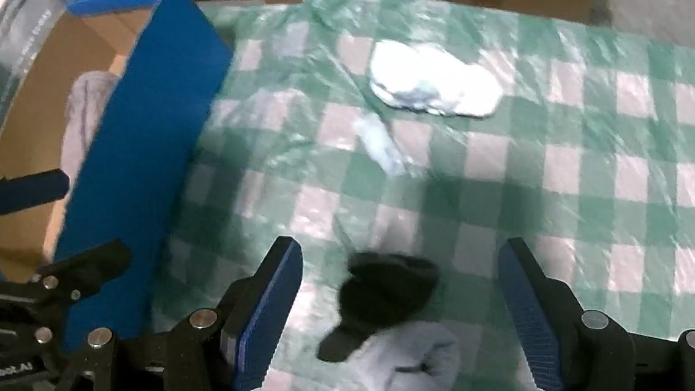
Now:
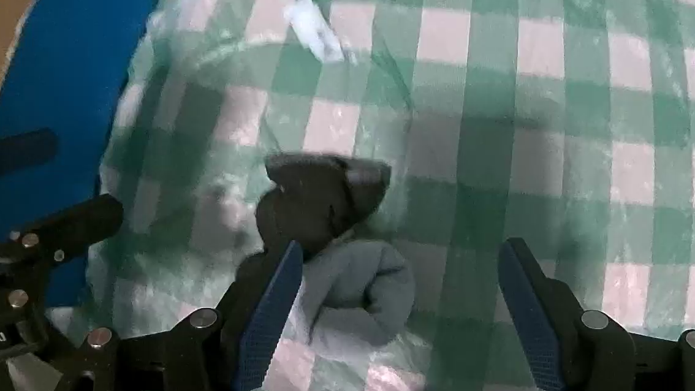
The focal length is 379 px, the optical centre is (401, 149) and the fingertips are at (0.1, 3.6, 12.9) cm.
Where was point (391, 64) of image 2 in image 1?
[443, 179]
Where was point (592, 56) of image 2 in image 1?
[602, 174]
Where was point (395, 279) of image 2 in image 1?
[447, 351]
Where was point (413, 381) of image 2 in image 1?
out of view
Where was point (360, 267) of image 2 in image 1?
[421, 341]
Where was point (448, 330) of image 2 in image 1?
[480, 386]
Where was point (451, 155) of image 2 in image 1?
[488, 256]
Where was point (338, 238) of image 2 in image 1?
[403, 319]
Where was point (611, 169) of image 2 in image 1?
[610, 266]
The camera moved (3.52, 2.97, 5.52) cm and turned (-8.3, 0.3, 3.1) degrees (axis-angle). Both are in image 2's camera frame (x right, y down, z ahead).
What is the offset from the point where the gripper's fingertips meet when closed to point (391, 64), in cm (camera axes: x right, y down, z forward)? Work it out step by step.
In image 1: (443, 179)
Lens distortion: small
Corrected for the turn = (443, 179) rotated by (8.3, -0.3, -3.1) degrees = (441, 122)
Disparity in y = 122 − 64 = 58 px
Pixels from centre = 122 − 149 = -27 px
Depth = (focal length × move down − pixels from centre × move ahead) / disparity = (379 × 2.97 − (-27) × 5.52) / 58 = (1125.63 − (-149.04)) / 58 = 1274.67 / 58 = 22.0 cm
Right of the camera = (x − centre x) × depth / focal length = (391 − 401) × 22.0 / 379 = -0.6 cm
Down from the camera = (y − centre y) × depth / focal length = (64 − 149) × 22.0 / 379 = -4.9 cm
Offset = (right, down, depth) − fingertips = (-0.6, -4.9, 22.0) − (0.1, 3.6, 12.9) = (-0.7, -8.5, 9.1) cm
Between the fingers? no
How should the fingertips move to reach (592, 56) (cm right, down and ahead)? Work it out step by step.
In image 1: (602, 174)
Lens distortion: too large to triangulate
Depth ≈ 20.2 cm
Right of the camera ≈ 11.4 cm
Down from the camera ≈ -5.6 cm
Offset = (right, down, depth) − fingertips = (11.4, -5.6, 20.2) − (0.1, 3.6, 12.9) = (11.3, -9.2, 7.3) cm
Between the fingers? no
